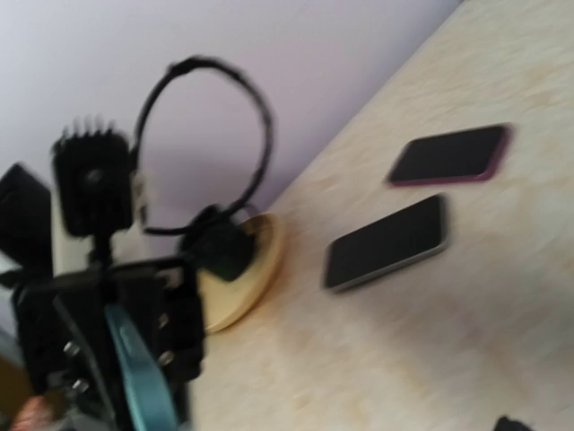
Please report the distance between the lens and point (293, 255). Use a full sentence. The estimated depth of point (293, 255) from the camera is 59.2 cm.
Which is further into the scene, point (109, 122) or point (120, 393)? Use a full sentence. For point (109, 122) versus point (120, 393), the deeper object is point (109, 122).
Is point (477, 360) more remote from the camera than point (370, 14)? no
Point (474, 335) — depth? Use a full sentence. The distance between the camera and point (474, 335) comes out to 31.7 cm.
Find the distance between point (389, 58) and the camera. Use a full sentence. The distance from the camera to point (389, 58) is 76.7 cm.
